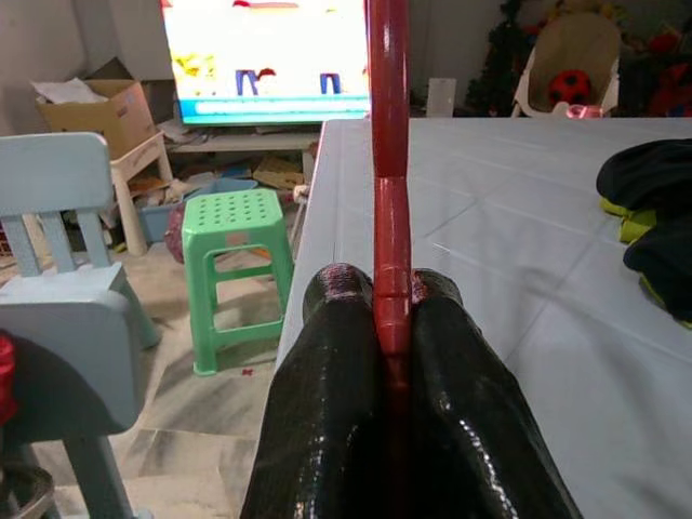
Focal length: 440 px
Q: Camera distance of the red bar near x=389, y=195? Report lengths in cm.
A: Around 8 centimeters
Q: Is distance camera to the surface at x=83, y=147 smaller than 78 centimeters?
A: No
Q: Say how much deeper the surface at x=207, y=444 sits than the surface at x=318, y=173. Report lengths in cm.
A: Around 51 centimeters
